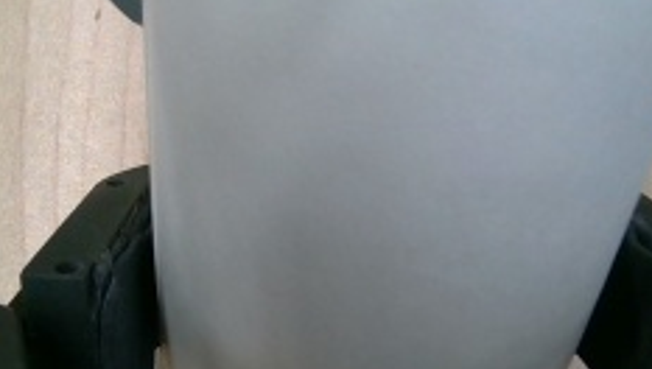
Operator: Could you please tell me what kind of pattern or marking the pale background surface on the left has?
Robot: Wood-like grain lines
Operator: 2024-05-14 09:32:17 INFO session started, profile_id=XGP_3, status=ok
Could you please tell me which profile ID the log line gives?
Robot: XGP_3
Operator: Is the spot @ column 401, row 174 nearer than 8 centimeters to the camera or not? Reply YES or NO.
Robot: YES
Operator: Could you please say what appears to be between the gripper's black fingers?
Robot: A large, smooth grey object
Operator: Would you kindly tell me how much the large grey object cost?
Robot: Sorry, the photo can't show its price.
